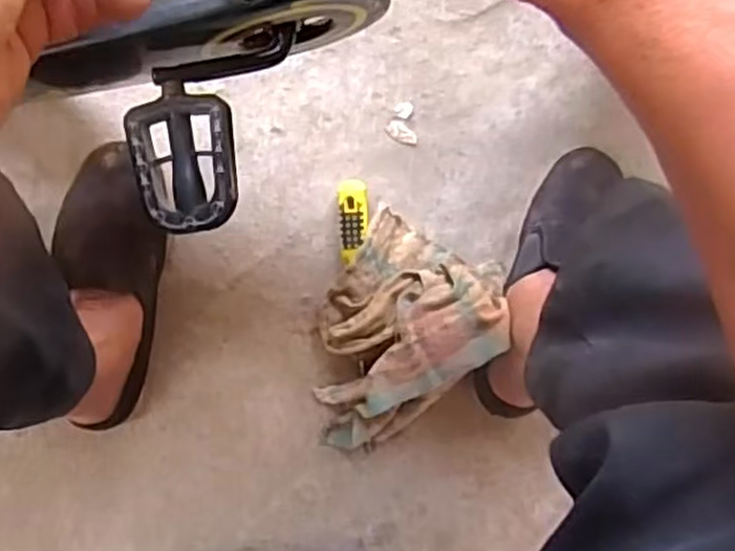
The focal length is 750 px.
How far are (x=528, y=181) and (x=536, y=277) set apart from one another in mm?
108

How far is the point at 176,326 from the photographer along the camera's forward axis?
68.9 cm

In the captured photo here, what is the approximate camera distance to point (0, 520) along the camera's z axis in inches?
26.71

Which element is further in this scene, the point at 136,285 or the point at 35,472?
the point at 35,472

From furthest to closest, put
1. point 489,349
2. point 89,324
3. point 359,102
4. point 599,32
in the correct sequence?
point 359,102 > point 489,349 > point 89,324 > point 599,32

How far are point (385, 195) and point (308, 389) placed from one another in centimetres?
19.6

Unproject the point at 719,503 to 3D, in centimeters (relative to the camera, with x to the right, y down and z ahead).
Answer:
(12.2, 8.0, 27.1)

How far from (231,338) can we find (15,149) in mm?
262

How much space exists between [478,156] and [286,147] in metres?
0.18

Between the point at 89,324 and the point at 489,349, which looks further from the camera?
the point at 489,349

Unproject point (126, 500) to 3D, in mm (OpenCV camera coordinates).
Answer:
(-230, 213, 701)

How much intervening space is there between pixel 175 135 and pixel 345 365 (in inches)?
12.35

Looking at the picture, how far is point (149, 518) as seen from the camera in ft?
2.31

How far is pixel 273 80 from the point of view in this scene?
675 millimetres

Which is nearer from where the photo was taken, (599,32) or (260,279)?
(599,32)

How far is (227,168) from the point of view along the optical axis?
1.498ft

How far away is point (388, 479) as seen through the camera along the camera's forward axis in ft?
2.36

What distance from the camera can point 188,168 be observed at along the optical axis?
0.46 meters

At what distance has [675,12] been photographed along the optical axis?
0.19 meters

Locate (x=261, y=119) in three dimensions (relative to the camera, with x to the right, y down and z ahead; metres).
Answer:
(-0.098, -0.143, 0.679)

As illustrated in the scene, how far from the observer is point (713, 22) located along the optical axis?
0.608 ft

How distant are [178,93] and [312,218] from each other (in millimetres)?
254

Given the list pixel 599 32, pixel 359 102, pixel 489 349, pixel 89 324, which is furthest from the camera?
pixel 359 102
